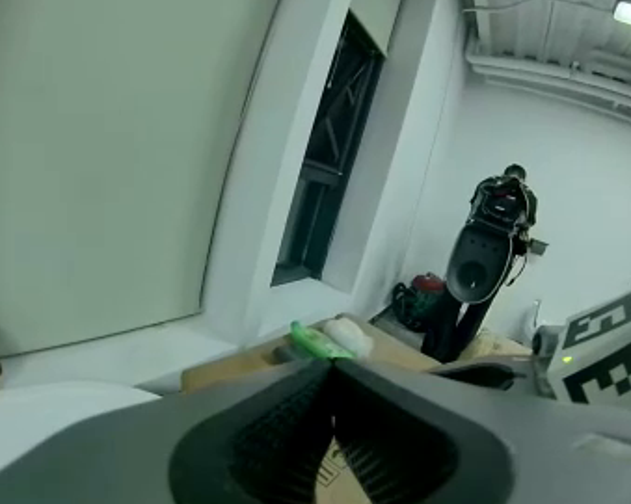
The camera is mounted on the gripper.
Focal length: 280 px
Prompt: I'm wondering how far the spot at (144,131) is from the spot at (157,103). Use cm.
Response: 7.4

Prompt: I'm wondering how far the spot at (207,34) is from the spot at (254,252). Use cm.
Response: 62.8

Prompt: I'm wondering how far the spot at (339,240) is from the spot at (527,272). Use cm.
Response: 195.2

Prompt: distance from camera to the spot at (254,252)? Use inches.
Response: 33.9

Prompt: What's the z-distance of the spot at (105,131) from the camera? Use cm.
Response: 51.5

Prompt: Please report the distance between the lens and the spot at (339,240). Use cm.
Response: 161.3

